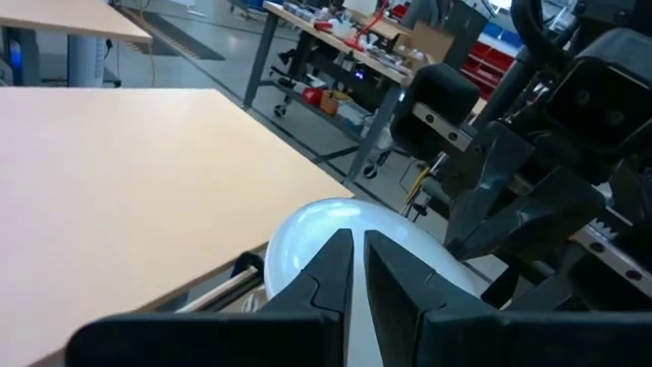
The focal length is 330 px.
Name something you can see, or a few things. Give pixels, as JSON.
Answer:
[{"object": "white frosted lightbulb", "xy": [306, 240]}]

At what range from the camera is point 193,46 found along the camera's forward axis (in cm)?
345.3

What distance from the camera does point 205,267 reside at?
2.002ft

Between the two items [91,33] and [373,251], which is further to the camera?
[91,33]

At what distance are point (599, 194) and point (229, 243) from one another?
637mm

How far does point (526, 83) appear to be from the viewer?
0.730 meters

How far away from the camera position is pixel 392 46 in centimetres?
215.5

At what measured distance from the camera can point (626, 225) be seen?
161 millimetres

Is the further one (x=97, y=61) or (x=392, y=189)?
(x=392, y=189)

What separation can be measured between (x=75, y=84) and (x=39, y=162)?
1.481 m

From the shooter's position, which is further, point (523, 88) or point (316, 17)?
point (316, 17)

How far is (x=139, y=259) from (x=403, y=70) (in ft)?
6.159

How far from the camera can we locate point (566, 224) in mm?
153

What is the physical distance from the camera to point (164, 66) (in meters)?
2.808

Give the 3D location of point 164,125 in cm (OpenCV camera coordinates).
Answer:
(-46.3, -17.1, 92.5)

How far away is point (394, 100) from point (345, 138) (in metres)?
1.030

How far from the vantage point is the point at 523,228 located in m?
0.151

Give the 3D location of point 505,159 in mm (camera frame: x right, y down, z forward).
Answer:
(89, -14, 166)
